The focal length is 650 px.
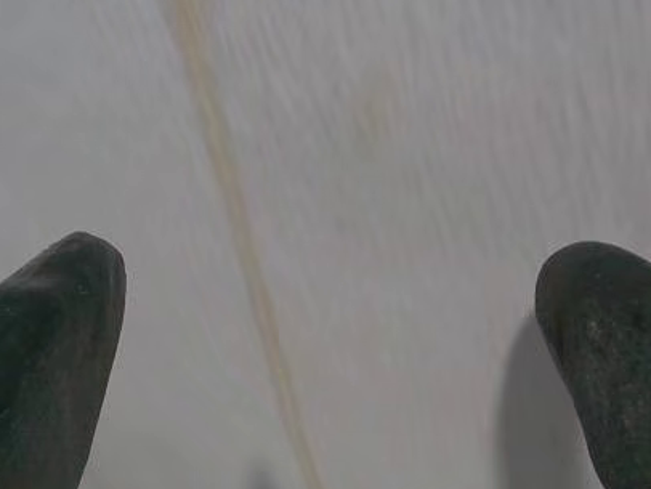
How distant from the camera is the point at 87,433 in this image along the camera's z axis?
0.082 m

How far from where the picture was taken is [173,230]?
173 mm

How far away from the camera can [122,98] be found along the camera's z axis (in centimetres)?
15.3

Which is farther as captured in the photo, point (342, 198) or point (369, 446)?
point (369, 446)

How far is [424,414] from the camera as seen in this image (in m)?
0.161

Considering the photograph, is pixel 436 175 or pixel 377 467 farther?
pixel 377 467

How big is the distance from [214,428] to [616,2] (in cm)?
19.6

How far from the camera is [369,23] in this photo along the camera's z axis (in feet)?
0.362

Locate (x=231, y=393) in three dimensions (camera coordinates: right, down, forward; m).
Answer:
(-0.031, 0.048, 0.213)

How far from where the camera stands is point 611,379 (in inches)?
3.33

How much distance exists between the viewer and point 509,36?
0.331ft

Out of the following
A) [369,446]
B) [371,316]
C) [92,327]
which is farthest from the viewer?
[369,446]

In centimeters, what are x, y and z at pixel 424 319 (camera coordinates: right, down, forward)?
(2.1, 1.6, 14.2)

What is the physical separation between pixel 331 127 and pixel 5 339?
0.077 meters

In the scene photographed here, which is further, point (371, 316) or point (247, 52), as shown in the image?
point (371, 316)

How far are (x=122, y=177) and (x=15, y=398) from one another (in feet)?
0.389

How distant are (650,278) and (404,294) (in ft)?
0.187

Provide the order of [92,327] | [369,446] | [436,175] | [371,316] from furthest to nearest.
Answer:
[369,446]
[371,316]
[436,175]
[92,327]

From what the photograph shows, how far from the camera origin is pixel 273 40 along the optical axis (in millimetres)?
122

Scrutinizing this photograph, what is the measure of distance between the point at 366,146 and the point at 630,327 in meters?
0.060

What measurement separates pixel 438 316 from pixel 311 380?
55mm

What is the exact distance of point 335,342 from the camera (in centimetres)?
16.4

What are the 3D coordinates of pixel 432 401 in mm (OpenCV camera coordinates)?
(25, 37, 156)
